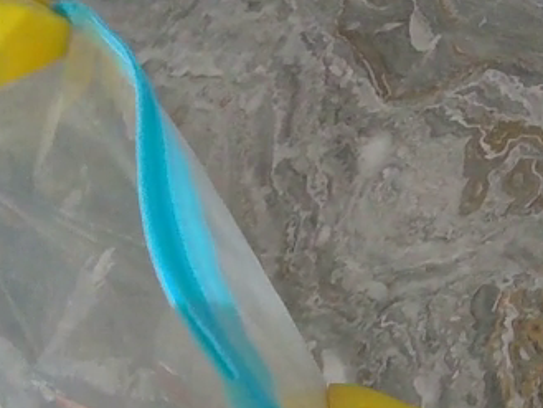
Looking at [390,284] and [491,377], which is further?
[390,284]

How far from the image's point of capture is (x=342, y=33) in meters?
0.353

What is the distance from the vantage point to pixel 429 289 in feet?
0.867

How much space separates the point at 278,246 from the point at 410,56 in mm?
117

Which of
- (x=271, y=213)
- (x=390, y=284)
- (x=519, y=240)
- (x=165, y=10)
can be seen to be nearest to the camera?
(x=519, y=240)

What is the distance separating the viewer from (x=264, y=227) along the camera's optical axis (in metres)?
0.326

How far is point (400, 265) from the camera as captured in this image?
276 millimetres

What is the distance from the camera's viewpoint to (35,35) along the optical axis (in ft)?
0.772

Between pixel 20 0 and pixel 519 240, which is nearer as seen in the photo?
pixel 20 0

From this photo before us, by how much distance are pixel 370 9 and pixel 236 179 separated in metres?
0.119

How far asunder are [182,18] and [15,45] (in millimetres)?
224

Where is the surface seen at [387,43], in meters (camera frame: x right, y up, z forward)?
(0.061, 0.084, 0.332)

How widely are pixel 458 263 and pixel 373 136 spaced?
8.1 cm

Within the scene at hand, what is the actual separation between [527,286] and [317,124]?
0.139 metres

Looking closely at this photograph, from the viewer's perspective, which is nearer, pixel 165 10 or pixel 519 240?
pixel 519 240

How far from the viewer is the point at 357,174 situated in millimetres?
308

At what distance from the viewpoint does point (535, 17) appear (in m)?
0.290

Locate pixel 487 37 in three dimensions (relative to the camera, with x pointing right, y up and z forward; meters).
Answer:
(0.104, 0.080, 0.300)

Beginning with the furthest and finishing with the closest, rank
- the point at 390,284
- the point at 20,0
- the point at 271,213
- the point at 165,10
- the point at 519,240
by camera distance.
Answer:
the point at 165,10 → the point at 271,213 → the point at 390,284 → the point at 519,240 → the point at 20,0

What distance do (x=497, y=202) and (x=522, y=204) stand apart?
0.010m

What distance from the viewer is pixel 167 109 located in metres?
0.407

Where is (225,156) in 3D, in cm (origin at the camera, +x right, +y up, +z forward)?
(-2.5, 2.7, 36.2)

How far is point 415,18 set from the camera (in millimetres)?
329
